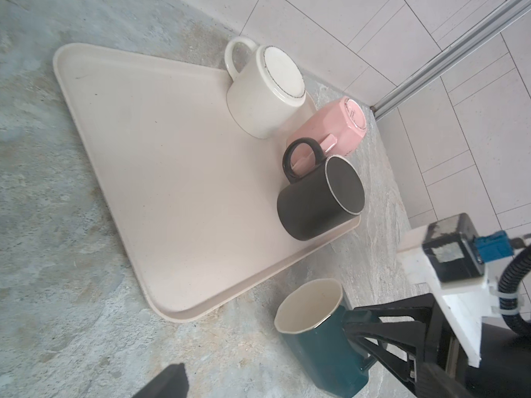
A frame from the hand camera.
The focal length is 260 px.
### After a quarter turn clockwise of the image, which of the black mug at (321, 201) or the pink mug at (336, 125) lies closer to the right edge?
The pink mug.

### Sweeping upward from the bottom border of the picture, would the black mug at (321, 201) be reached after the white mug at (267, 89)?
No.

